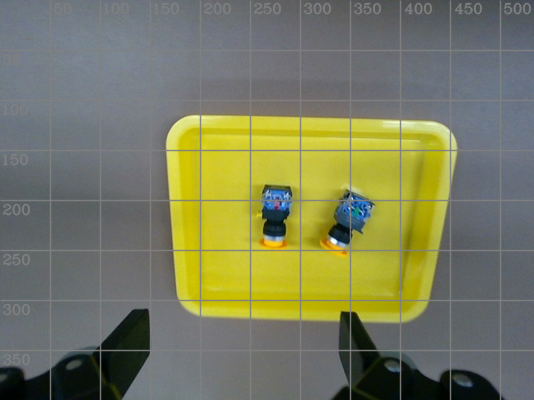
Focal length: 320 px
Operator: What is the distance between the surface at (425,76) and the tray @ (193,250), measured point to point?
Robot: 35.8 centimetres
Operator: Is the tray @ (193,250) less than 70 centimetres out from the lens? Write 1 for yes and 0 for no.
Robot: 1
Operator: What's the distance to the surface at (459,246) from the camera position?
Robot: 43.0 centimetres
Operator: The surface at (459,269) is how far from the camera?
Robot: 43.9 centimetres
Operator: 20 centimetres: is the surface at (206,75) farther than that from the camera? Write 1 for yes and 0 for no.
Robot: 1
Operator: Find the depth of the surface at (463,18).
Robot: 35.3 centimetres
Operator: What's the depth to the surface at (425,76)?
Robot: 37.1 centimetres
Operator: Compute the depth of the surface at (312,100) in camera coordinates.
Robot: 38.1 centimetres
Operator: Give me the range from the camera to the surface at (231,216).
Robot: 42.6 centimetres
